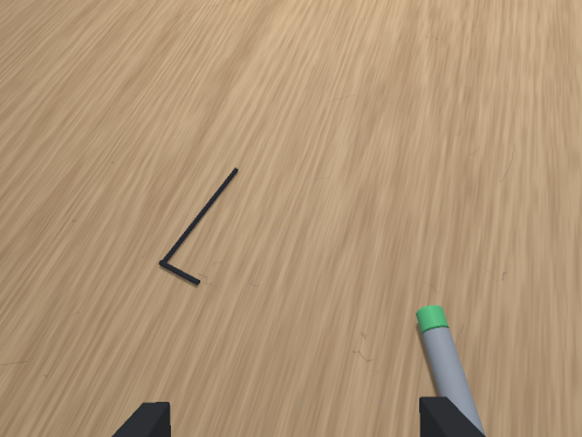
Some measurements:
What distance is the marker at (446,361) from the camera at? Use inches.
Approx. 7 in.
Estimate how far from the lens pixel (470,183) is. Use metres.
Approx. 0.24 m.
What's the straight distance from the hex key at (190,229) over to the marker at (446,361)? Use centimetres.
Approx. 15 cm.
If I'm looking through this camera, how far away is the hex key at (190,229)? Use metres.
Approx. 0.25 m.
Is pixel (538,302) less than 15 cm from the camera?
Nope.
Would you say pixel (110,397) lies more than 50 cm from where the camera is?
Nope.
